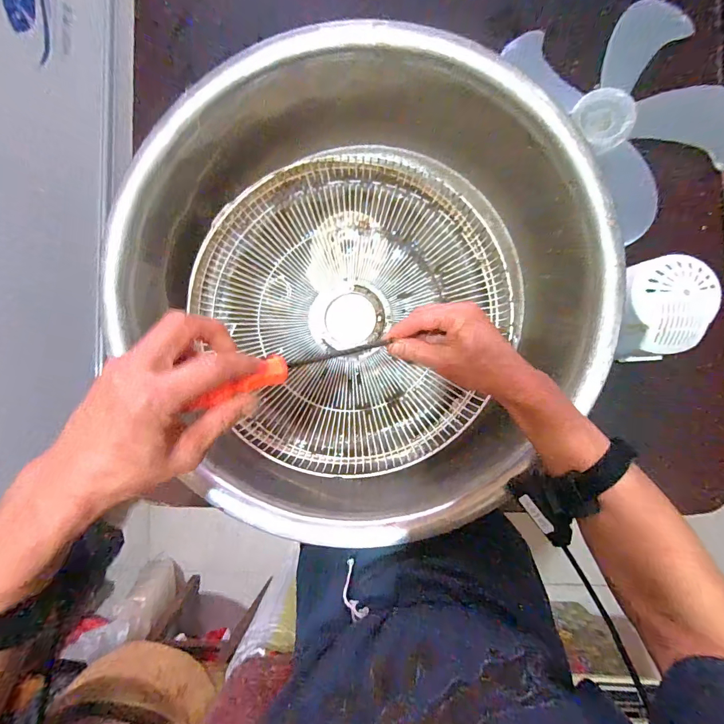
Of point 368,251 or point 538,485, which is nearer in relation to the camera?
point 538,485

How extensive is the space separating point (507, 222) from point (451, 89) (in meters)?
0.20

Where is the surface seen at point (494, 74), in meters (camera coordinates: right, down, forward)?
(0.157, -0.342, 0.460)

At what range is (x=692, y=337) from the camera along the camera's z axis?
19.27 inches

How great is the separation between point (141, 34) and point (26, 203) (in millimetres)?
427

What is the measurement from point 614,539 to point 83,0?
5.074 feet

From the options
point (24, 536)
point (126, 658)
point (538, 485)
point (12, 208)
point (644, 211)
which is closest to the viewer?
point (24, 536)

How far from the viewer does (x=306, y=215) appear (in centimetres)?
59.2

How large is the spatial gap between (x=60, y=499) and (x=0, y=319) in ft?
2.61

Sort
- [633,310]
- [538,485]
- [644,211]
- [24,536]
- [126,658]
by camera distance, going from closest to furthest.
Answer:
[24,536]
[538,485]
[633,310]
[644,211]
[126,658]

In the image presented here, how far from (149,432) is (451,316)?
268 mm

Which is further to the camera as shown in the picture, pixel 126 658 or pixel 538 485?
pixel 126 658

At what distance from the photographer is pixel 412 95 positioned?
0.53 metres

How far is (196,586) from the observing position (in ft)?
4.56

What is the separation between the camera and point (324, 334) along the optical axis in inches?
23.20

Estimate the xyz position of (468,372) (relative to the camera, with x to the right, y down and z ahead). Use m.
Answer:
(0.103, 0.010, 0.374)

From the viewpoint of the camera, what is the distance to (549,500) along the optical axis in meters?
0.36

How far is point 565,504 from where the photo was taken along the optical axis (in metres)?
0.35

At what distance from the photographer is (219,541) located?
1.51m

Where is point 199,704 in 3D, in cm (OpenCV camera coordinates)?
(-36.5, 76.8, 87.0)

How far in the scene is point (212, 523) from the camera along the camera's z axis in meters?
1.52

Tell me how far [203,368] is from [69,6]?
49.64 inches

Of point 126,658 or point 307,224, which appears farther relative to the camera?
point 126,658
